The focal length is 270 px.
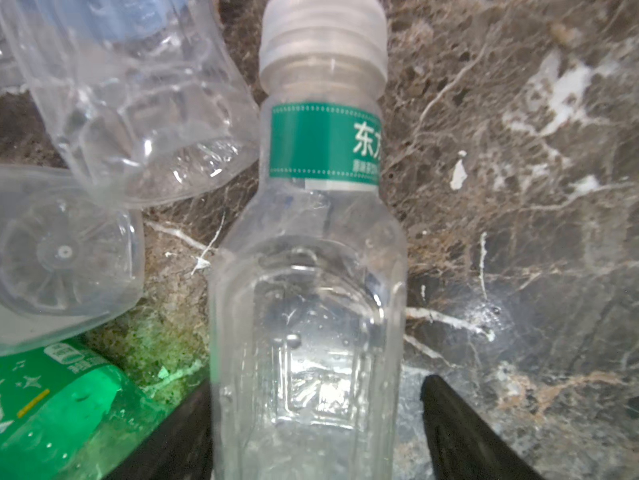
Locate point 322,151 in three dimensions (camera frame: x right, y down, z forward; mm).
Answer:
(1, -22, 69)

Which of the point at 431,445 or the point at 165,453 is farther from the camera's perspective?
the point at 431,445

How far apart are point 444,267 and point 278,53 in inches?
3.90

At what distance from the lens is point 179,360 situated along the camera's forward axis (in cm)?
14.4

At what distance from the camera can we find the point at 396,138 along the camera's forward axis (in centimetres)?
11.4

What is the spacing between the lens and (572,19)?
9.9cm

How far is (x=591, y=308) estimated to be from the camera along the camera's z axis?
0.110 metres

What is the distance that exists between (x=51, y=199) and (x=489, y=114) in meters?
0.166

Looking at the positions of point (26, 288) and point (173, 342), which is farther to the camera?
point (173, 342)

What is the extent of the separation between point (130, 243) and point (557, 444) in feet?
0.685

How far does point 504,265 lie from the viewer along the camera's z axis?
114 mm

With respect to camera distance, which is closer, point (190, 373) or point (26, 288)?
point (26, 288)

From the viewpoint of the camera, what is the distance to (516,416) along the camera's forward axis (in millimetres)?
120

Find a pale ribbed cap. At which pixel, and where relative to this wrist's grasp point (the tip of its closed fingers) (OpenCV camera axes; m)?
[324,40], offset (0.001, -0.099, -0.025)

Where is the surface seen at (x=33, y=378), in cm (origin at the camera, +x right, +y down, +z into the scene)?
(-11.5, 5.2, 10.9)

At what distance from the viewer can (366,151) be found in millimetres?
72

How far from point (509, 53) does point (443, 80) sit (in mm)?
25

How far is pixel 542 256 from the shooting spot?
111 millimetres
